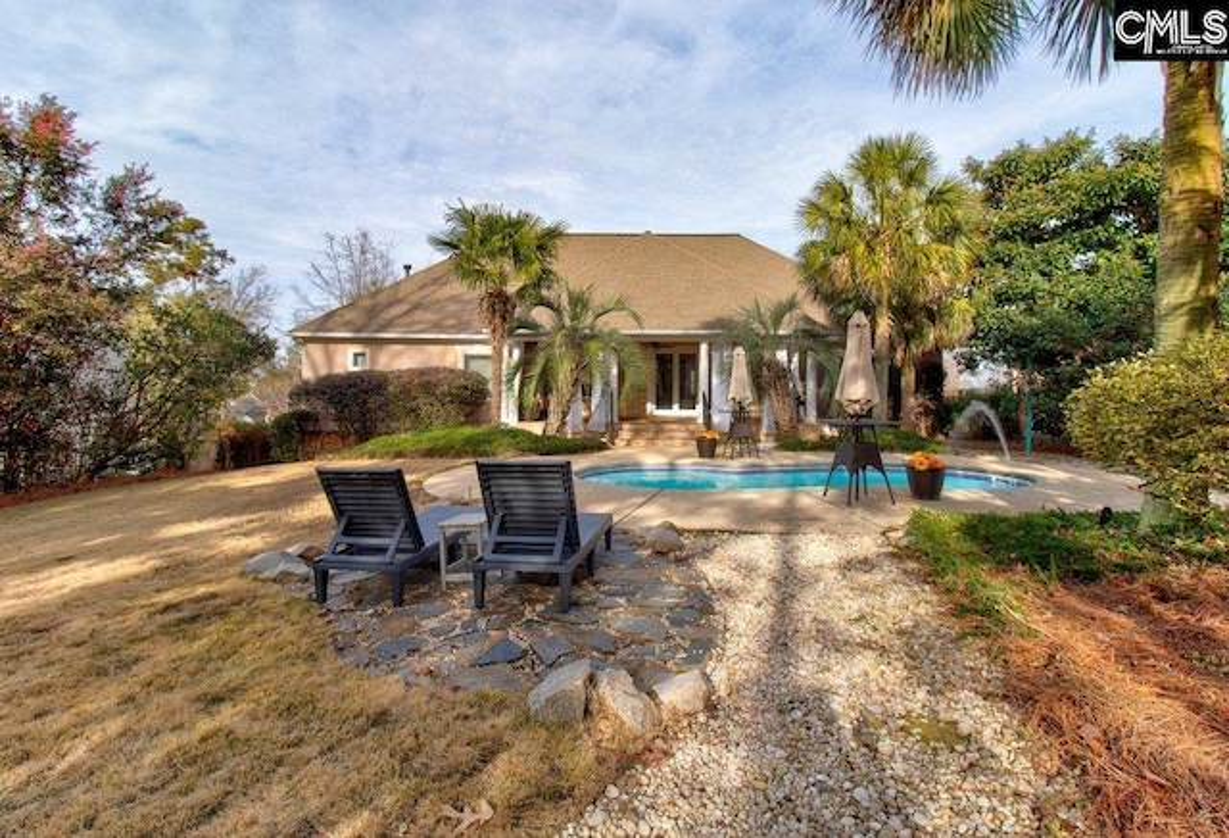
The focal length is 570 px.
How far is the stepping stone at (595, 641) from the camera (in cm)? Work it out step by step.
Edge pixels: (568, 630), (616, 648)
Physical size ~ 31.5 cm
Apparent size = sqrt((616 - 568)**2 + (648 - 630)**2) = 51 px
Distance from the camera = focal length * physical size / apparent size = 570 * 31.5 / 51 = 352.1 cm
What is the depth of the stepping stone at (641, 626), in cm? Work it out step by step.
Edge pixels: (607, 625), (667, 629)
Physical size ~ 38.7 cm
Apparent size = sqrt((667 - 607)**2 + (629 - 625)**2) = 60 px
Distance from the camera = focal length * physical size / apparent size = 570 * 38.7 / 60 = 367.6 cm
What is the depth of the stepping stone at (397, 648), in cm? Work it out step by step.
Edge pixels: (375, 653), (424, 640)
Physical size ~ 30.9 cm
Apparent size = sqrt((424 - 375)**2 + (653 - 640)**2) = 51 px
Distance from the camera = focal length * physical size / apparent size = 570 * 30.9 / 51 = 345.4 cm
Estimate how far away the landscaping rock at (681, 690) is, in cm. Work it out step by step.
Edge pixels: (657, 703), (710, 685)
Physical size ~ 27.5 cm
Apparent size = sqrt((710 - 657)**2 + (703 - 685)**2) = 56 px
Distance from the camera = focal length * physical size / apparent size = 570 * 27.5 / 56 = 279.9 cm
